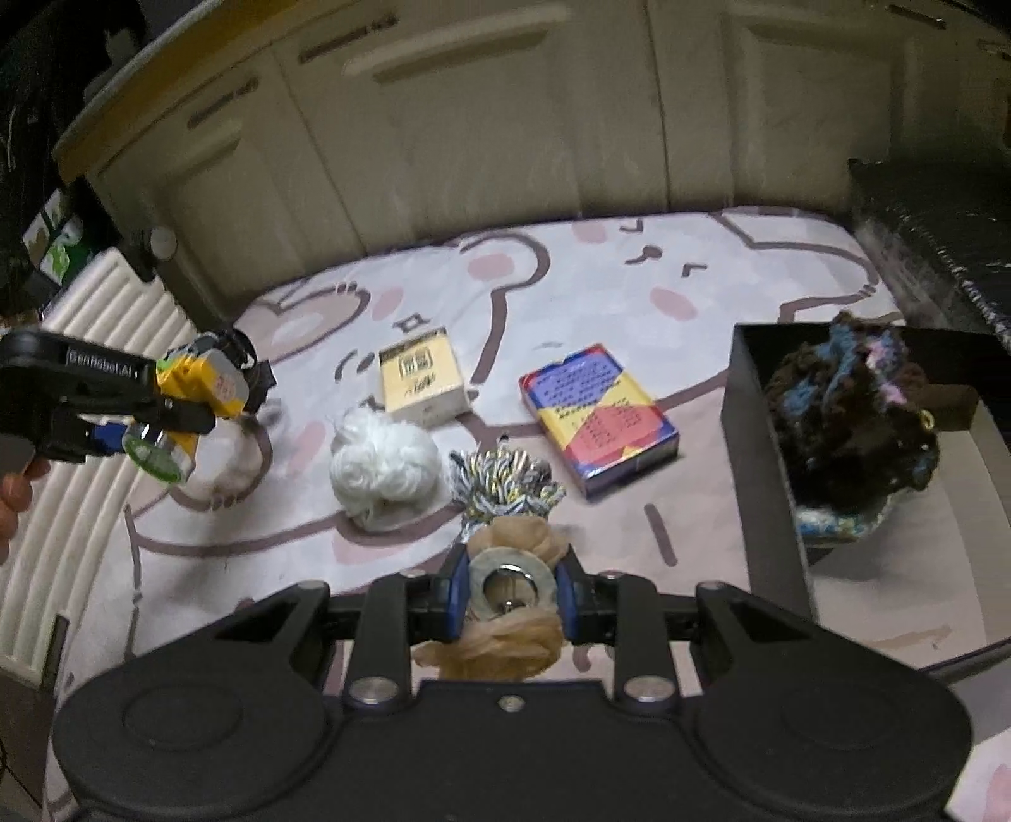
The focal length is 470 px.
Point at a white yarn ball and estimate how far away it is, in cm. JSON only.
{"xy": [384, 460], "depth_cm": 24.8}
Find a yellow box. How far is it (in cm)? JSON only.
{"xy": [419, 372], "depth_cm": 30.5}
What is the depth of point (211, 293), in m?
0.561
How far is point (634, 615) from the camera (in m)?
0.078
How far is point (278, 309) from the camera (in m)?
0.492
